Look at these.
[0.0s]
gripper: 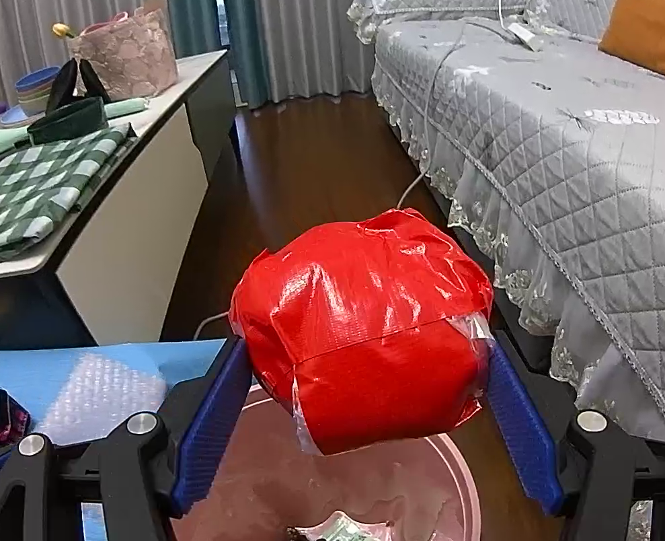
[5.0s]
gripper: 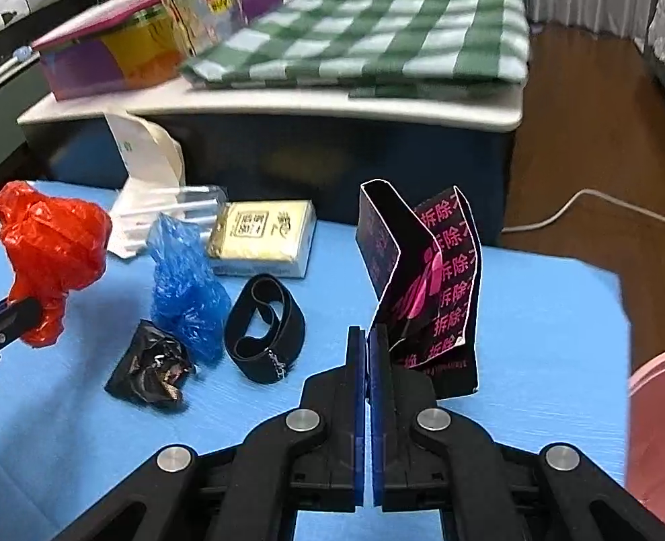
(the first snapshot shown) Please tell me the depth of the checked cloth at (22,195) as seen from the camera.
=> Around 38.6cm
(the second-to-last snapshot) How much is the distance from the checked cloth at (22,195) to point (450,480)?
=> Around 53.0cm
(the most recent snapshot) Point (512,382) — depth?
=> Around 20.9cm
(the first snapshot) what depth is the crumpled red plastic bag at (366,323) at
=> Around 10.2cm
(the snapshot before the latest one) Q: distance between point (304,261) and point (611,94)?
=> Around 62.6cm
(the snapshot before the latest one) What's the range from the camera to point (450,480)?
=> Around 27.4cm
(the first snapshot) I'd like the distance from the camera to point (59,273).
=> Around 31.9cm
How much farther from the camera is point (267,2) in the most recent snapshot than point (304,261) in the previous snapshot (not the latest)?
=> 28.5cm
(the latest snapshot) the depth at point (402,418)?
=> Around 8.6cm
